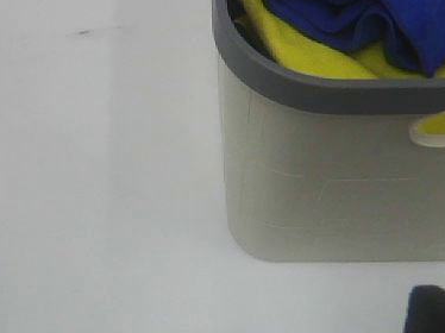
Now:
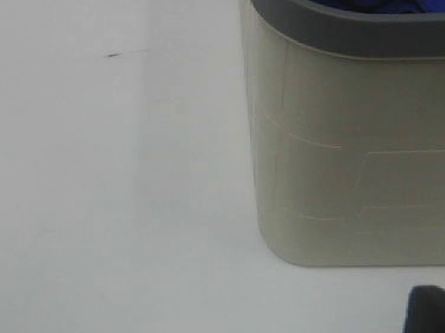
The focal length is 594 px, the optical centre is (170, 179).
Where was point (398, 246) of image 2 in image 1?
[356, 246]
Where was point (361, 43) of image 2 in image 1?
[320, 103]
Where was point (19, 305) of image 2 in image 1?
out of view
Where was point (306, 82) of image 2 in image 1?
[269, 125]
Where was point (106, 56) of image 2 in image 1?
[78, 34]
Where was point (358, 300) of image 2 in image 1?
[319, 292]
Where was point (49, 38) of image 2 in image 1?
[18, 13]
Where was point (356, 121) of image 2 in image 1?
[316, 158]
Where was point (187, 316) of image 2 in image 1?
[159, 310]
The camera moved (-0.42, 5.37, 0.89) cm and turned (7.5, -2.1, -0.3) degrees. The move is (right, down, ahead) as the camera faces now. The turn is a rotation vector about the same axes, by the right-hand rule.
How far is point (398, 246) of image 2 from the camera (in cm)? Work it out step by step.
In image 1: (356, 246)
Lens distortion: small
Without the rotation = (356, 246) rotated by (-7.5, 2.1, 0.3) degrees = (384, 329)
Shift in y = 329 - 246 = 83 px
Pixels from centre = 329 - 179 = 150 px
Depth = (focal length · move down - pixels from centre · move ahead) / shift = (594 · 5.37 - 150 · 0.89) / 83 = (3189.78 - 133.5) / 83 = 3056.28 / 83 = 36.8 cm
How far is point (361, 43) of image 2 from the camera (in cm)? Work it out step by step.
In image 1: (320, 103)
Lens distortion: small
Without the rotation = (320, 103) rotated by (-7.5, 2.1, 0.3) degrees = (342, 182)
Shift in y = 182 - 43 = 139 px
Pixels from centre = 182 - 179 = 3 px
Depth = (focal length · move down - pixels from centre · move ahead) / shift = (594 · 5.37 - 3 · 0.89) / 139 = (3189.78 - 2.67) / 139 = 3187.11 / 139 = 22.9 cm
